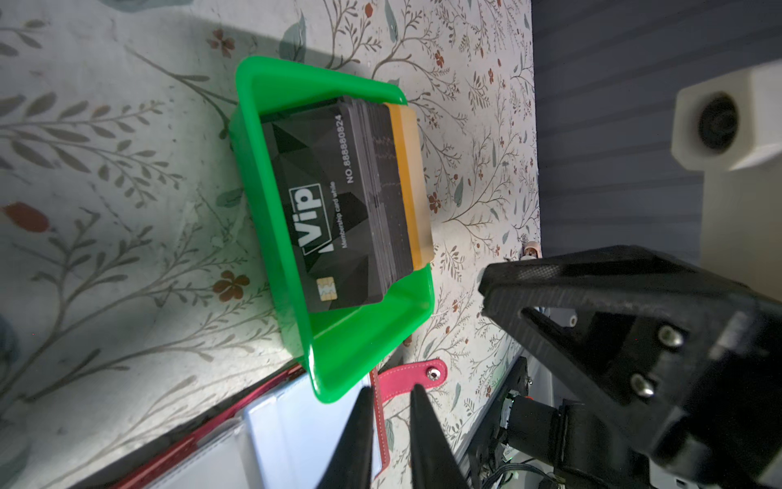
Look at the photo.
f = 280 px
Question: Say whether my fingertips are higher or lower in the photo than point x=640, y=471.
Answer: higher

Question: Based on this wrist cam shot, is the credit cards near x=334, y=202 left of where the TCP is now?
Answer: yes

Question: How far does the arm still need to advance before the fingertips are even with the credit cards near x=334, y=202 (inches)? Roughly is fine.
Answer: 2

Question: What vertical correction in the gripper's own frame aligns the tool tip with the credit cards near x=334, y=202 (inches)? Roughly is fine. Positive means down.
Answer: -2

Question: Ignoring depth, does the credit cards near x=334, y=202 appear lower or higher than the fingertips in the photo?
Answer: higher

